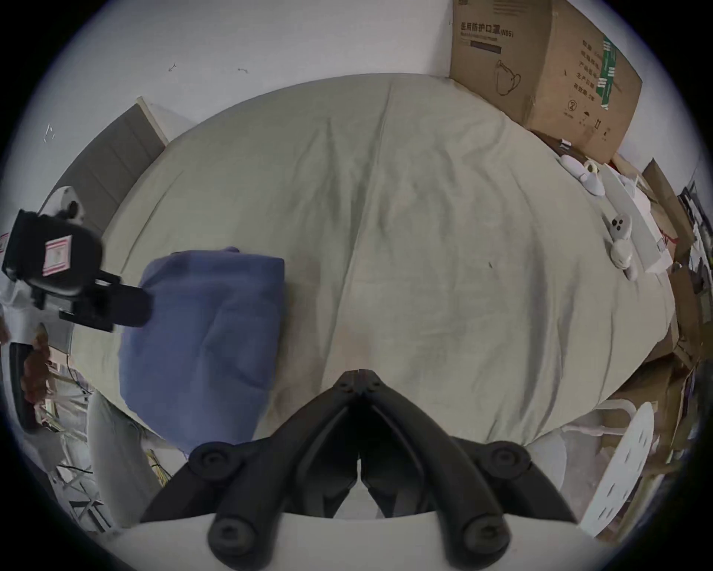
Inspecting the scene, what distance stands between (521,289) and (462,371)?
0.337ft

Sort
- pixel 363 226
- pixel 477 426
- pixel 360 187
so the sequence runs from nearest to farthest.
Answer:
pixel 477 426
pixel 363 226
pixel 360 187

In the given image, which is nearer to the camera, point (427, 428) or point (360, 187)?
point (427, 428)

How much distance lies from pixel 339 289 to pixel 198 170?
45.4cm

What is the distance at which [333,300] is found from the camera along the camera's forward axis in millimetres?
178

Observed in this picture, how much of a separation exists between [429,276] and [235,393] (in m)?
0.190

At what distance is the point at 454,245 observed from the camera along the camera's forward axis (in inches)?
7.49

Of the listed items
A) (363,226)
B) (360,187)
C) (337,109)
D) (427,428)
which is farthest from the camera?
(337,109)

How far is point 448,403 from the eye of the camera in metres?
0.135

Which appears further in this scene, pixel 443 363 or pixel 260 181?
pixel 260 181

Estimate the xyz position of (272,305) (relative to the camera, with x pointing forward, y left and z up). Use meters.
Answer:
(0.164, 0.068, -0.016)

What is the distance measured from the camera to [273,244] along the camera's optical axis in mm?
211

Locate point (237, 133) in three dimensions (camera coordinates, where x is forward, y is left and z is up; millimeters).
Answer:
(395, 308, 394)

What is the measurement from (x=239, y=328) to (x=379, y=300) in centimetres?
11.8

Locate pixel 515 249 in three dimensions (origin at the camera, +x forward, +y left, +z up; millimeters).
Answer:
(183, -171, 39)

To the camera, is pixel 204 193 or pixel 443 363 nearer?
pixel 443 363

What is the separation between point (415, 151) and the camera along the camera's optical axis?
26.2cm

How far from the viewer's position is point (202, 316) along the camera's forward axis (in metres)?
0.153

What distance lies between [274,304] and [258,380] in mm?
63

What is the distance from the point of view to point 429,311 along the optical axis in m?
0.167

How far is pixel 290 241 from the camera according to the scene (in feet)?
0.688

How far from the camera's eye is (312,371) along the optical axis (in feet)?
0.509

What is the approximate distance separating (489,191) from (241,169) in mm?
384
